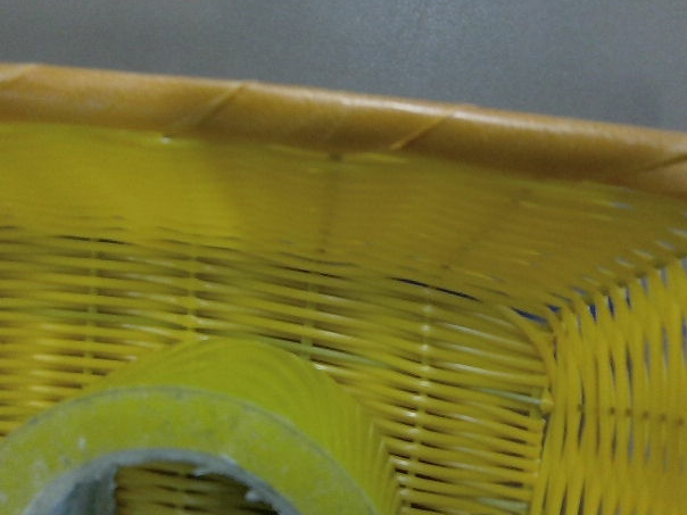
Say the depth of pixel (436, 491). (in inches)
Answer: 6.4
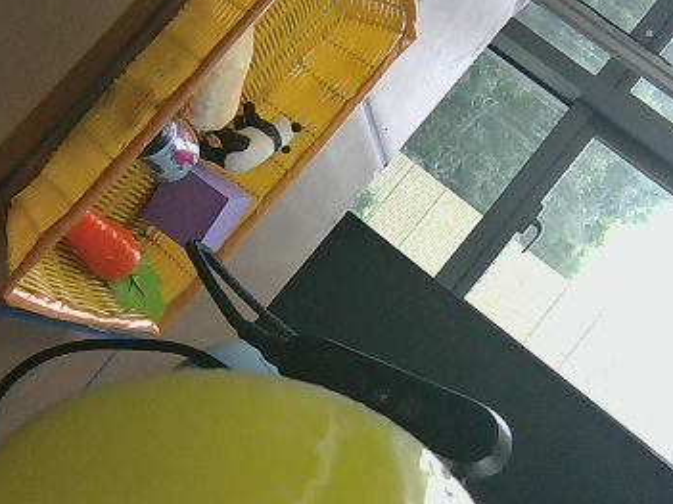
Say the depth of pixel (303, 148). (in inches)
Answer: 34.7
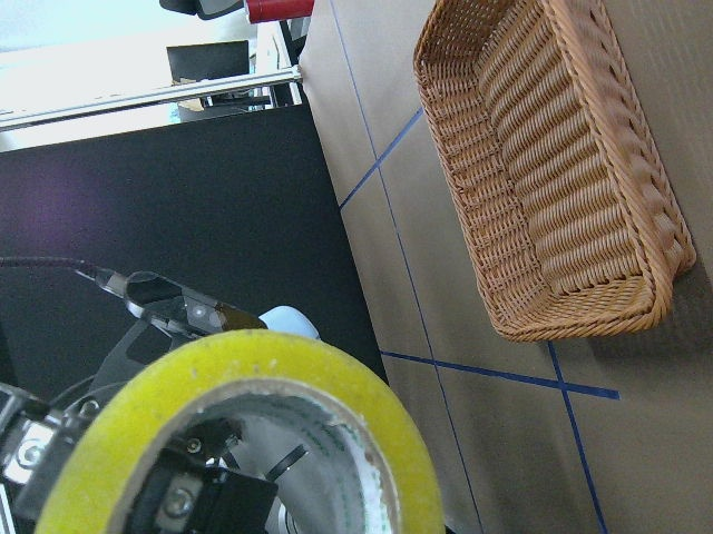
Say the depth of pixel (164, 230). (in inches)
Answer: 52.2
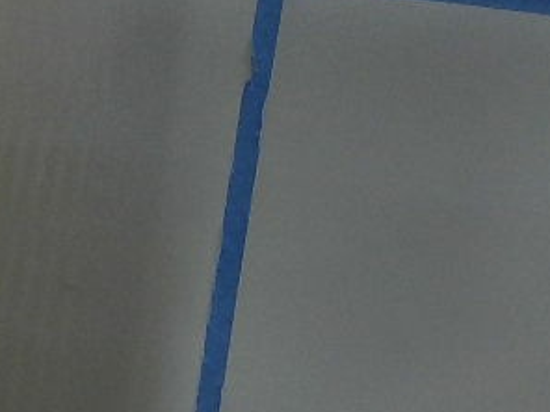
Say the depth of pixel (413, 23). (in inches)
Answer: 13.5
